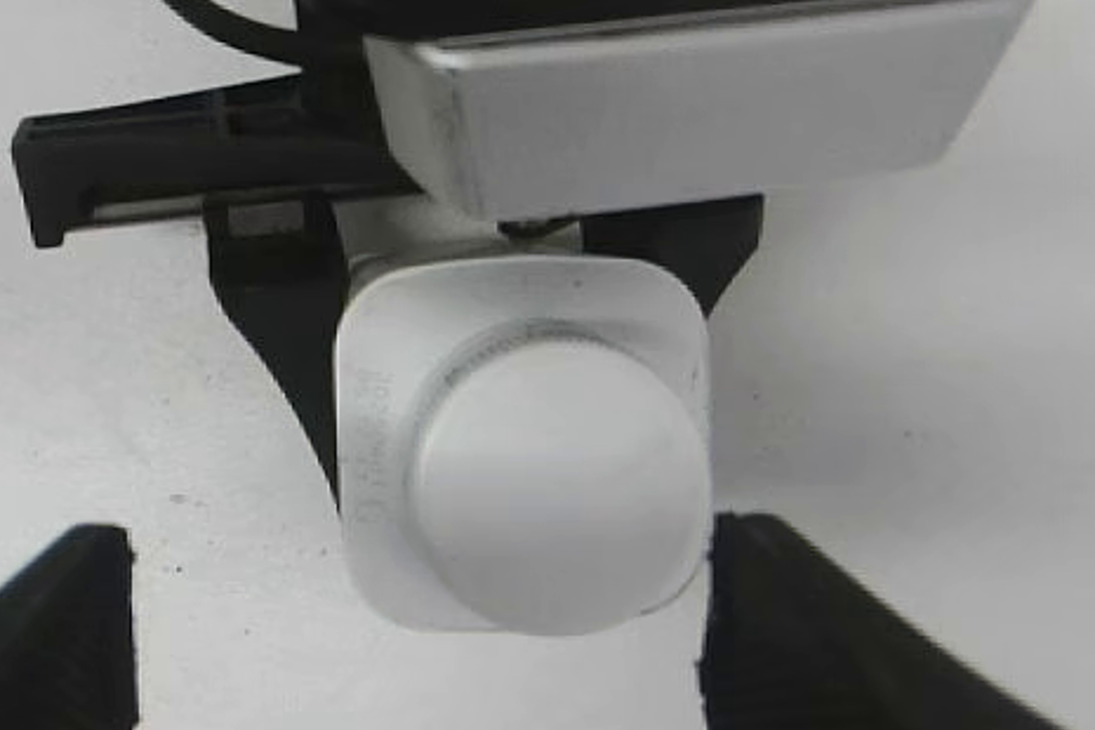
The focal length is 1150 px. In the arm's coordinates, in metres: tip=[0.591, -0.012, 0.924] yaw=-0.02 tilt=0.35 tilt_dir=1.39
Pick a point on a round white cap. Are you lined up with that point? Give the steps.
Round white cap: pixel (556, 481)
Going straight down, the gripper lands at: (408, 536)
Gap right in the image ≈ 0.020 m
Gap up in the image ≈ 0.007 m
Image right, in the arm's axes = (cos(yaw), sin(yaw)) = (cos(-0.02), sin(-0.02)) = (1.000, -0.020)
Image up, in the arm's axes = (-sin(yaw), cos(yaw)) = (0.020, 1.000)
Move = gap right × image right + gap up × image up = 0.020 × (1.000, -0.020) + 0.007 × (0.020, 1.000) = (0.020, 0.007) m
Goal = tip + move = (0.591, -0.012) + (0.020, 0.007) = (0.611, -0.005) m
Distance to move = √(0.020² + 0.007²) = 0.021 m
Lined up (within 0.02 m)? 0.021 ≥ 0.02, so no
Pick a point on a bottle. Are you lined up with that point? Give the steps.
Bottle: pixel (377, 434)
Going straight down, the gripper lands at: (408, 536)
Gap right in the image ≈ -0.003 m
Gap up in the image ≈ 0.010 m
Image right, in the arm's axes = (cos(yaw), sin(yaw)) = (cos(-0.02), sin(-0.02)) = (1.000, -0.020)
Image up, in the arm's axes = (-sin(yaw), cos(yaw)) = (0.020, 1.000)
Move = gap right × image right + gap up × image up = -0.003 × (1.000, -0.020) + 0.010 × (0.020, 1.000) = (-0.003, 0.010) m
Goal = tip + move = (0.591, -0.012) + (-0.003, 0.010) = (0.588, -0.002) m
Distance to move = √((-0.003)² + 0.010²) = 0.010 m
Lined up (within 0.02 m)? 0.010 < 0.02, so yes
